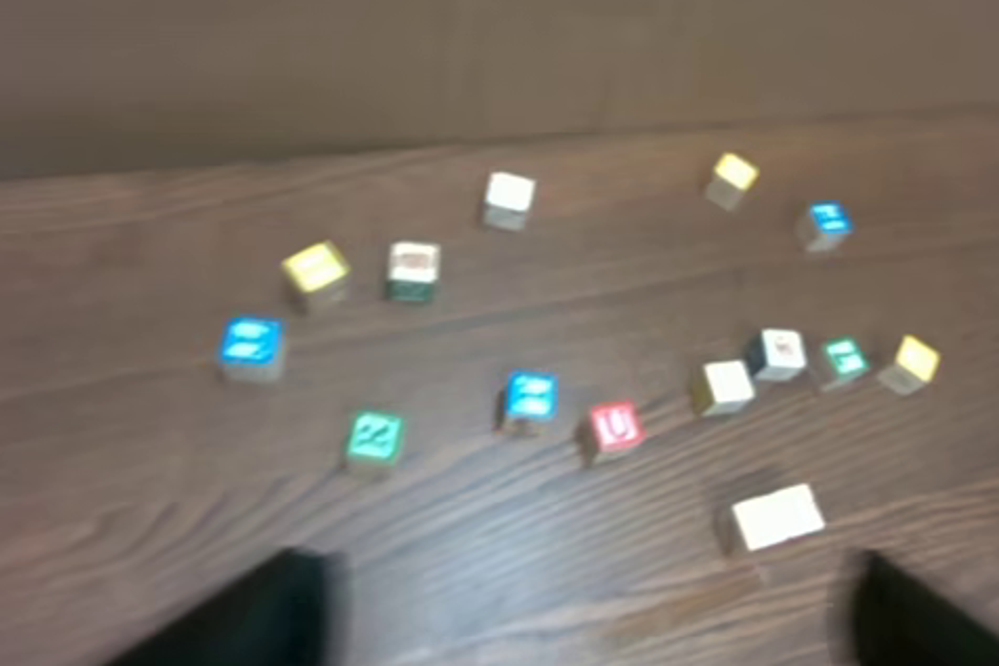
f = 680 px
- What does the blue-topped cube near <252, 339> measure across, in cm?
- 3.8 cm
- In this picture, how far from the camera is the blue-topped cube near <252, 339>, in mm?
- 424 mm
